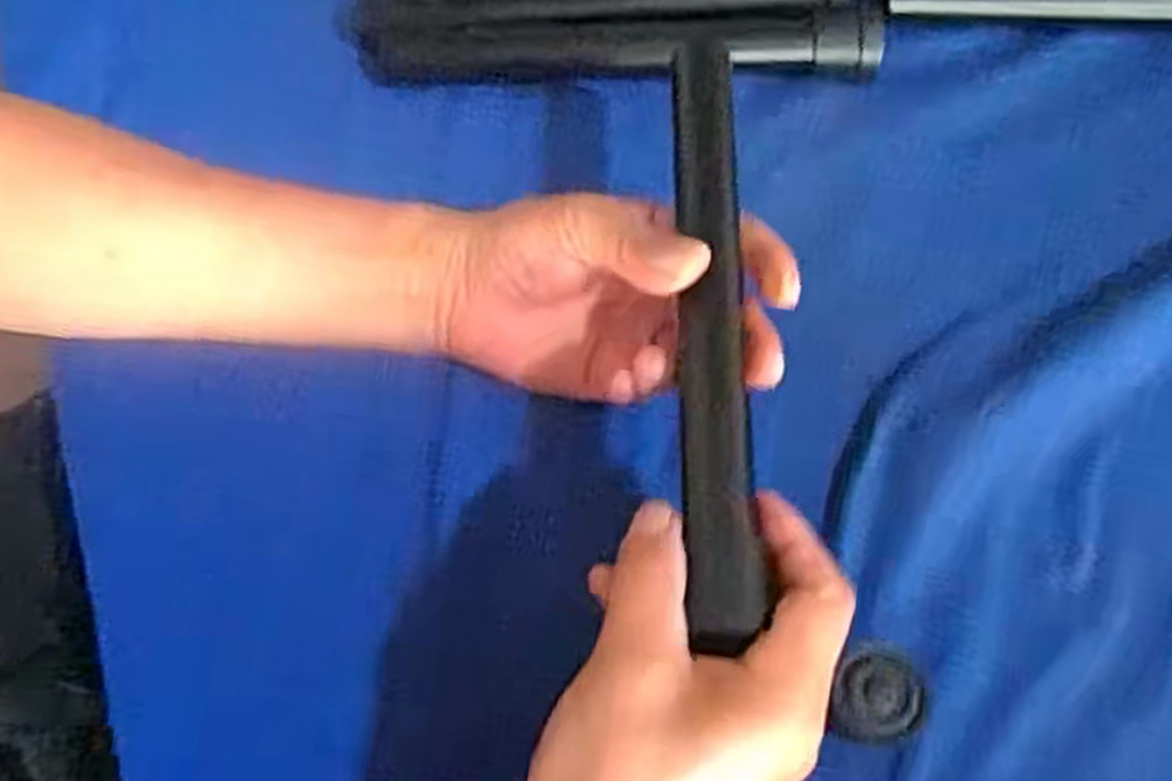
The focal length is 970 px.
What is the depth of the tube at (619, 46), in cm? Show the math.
Edges: (359, 55), (885, 46)
Physical size ≈ 26.1 cm
Size in the image = √((885 − 359)² + (55 − 46)²) = 526 px
Depth = focal length × physical size / size in the image = 970 × 26.1 / 526 = 48.1 cm
